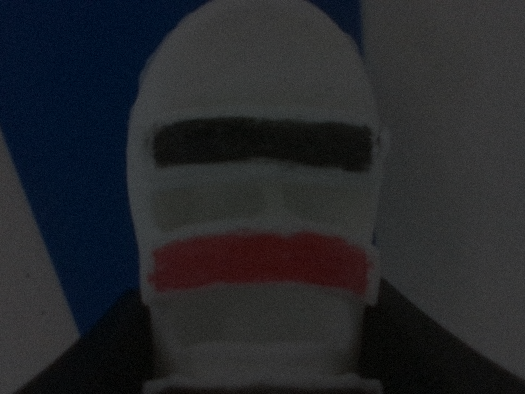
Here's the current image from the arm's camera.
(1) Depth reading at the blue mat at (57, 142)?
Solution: 12.4 cm.
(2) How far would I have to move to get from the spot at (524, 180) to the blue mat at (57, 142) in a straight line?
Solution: Just about 14.1 cm.
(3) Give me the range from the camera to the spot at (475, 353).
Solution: Estimated at 8.5 cm.
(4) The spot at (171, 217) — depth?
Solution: The depth is 9.1 cm.
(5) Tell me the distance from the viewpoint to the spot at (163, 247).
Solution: 8.9 cm, roughly.
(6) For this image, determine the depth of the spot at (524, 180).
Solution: It's 16.2 cm away.
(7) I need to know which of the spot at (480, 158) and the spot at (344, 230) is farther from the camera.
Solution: Farther: the spot at (480, 158)
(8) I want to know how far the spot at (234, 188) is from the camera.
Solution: Estimated at 8.9 cm.
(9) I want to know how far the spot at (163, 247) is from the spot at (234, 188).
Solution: About 1.7 cm apart.
